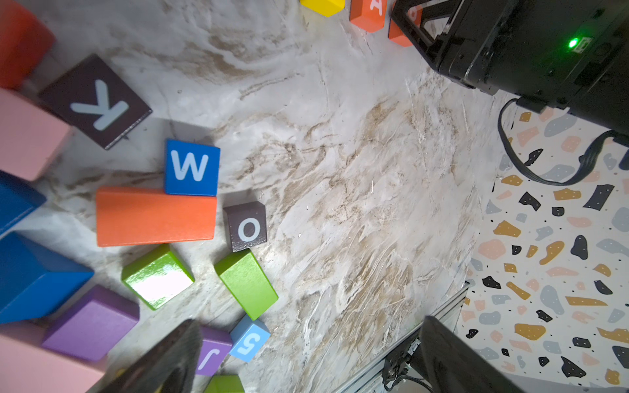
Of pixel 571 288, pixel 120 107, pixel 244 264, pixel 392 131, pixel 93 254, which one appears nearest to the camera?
pixel 120 107

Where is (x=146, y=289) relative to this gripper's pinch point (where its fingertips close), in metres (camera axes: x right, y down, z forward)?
(-0.102, -0.001, 0.042)

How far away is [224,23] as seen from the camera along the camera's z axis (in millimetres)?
138

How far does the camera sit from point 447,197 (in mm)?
407

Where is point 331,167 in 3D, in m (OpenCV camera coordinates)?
(0.021, -0.035, 0.221)

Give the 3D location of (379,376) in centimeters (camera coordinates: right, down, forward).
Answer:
(13.7, 32.1, 43.9)

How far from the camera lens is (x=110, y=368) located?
15.0cm

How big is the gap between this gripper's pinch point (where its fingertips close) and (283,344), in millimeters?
182

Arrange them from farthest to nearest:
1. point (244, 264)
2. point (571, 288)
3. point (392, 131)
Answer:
point (571, 288), point (392, 131), point (244, 264)

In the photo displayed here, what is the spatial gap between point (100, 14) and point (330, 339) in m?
0.35

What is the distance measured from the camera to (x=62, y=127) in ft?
0.33

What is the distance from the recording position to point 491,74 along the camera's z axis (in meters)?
0.17

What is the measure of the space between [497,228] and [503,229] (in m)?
0.01

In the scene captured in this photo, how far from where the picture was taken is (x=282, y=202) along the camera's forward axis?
197 millimetres

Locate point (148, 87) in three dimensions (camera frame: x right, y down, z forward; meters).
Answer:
(-0.091, -0.062, 0.125)

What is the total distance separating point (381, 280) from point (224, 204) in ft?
0.88

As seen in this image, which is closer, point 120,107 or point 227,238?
point 120,107

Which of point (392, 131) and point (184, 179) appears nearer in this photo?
point (184, 179)

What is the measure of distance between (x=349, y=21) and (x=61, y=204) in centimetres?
23.2

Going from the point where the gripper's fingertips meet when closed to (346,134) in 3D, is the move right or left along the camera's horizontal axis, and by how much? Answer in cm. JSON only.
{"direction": "right", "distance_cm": 3.5}

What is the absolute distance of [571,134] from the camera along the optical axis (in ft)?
1.60

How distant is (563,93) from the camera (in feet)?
0.46

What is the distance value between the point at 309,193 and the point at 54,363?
0.621ft

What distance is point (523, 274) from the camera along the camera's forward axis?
57.1 centimetres

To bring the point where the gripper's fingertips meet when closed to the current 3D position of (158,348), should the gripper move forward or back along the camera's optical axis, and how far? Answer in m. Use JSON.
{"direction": "back", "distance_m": 0.019}

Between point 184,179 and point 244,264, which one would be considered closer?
point 184,179

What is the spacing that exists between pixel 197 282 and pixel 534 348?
2.712 feet
